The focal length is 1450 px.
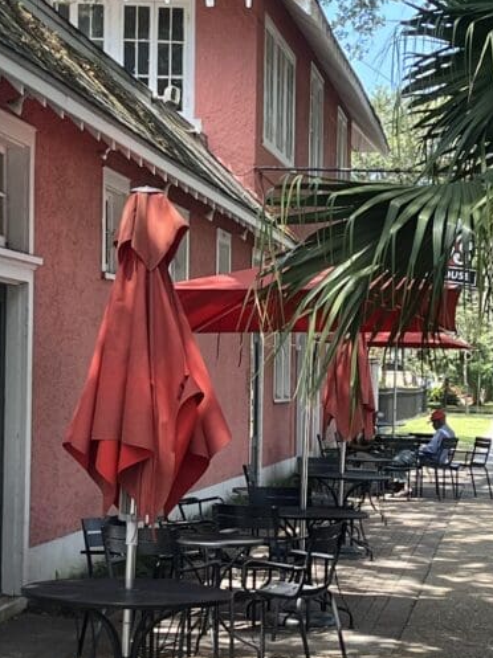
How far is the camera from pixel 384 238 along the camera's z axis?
6417 millimetres

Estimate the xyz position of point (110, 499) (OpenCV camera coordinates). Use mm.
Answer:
(-630, 793, 6694)

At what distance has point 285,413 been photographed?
24.2 m

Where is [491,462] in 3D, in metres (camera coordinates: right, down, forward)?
(5.18, 2.84, 30.62)

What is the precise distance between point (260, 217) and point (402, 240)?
674mm

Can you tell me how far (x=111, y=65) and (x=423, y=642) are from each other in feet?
26.6

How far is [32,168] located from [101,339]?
4347 millimetres

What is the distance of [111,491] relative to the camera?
6602 millimetres

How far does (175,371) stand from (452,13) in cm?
236

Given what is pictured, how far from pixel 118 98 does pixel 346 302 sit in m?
7.81

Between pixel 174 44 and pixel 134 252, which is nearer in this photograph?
pixel 134 252

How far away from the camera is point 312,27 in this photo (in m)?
23.1

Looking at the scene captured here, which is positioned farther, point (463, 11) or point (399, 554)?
point (399, 554)

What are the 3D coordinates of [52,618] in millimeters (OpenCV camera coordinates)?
(-1409, 2107, 10447)

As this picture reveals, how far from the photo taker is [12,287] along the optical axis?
10.8m

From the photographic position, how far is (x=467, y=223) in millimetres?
6358

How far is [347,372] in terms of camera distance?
1222 centimetres

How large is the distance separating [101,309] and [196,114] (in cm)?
827

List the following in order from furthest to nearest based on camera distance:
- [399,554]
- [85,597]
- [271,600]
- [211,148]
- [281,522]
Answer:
[211,148] → [399,554] → [281,522] → [271,600] → [85,597]

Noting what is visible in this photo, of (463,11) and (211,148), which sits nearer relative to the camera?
(463,11)

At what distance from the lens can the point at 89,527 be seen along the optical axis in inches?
411

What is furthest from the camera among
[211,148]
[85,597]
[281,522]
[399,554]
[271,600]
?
[211,148]

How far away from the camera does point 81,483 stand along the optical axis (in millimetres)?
12310
